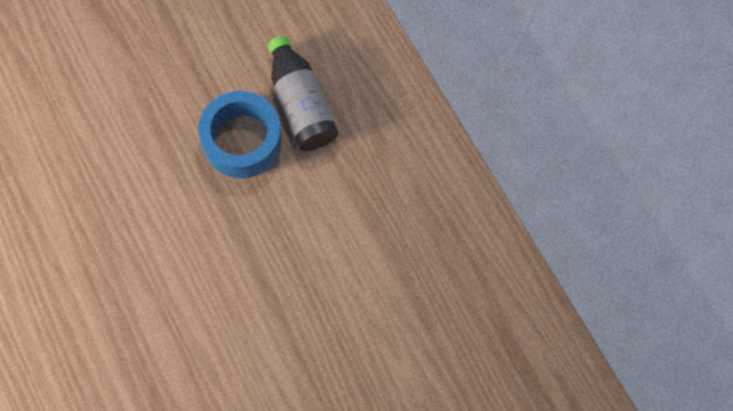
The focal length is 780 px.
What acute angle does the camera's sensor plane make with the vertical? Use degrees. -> 73
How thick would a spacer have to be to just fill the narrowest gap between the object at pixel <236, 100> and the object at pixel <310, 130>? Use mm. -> 12
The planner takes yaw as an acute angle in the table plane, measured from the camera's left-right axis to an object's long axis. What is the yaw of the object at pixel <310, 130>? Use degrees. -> 68
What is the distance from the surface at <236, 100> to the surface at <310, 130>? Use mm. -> 109
